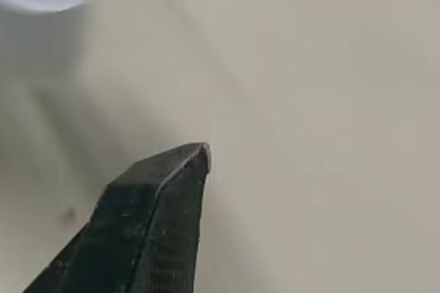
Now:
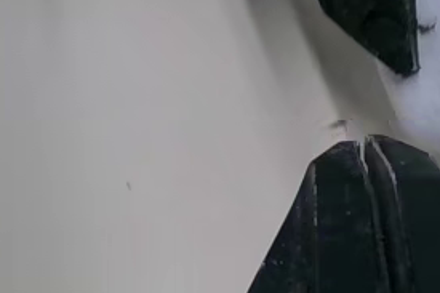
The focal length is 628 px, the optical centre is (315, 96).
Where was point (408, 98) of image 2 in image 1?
moved
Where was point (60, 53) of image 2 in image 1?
out of view
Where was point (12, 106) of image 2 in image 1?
out of view
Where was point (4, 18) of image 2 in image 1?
out of view
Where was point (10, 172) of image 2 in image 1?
out of view
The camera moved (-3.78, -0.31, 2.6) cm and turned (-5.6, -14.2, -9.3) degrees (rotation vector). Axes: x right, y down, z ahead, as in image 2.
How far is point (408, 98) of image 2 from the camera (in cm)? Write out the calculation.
Same point in image 1: it moved, so can't triangulate
Depth ≈ 17.7 cm
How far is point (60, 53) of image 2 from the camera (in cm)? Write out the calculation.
Same point in image 1: out of view, so can't triangulate
Depth ≈ 21.0 cm
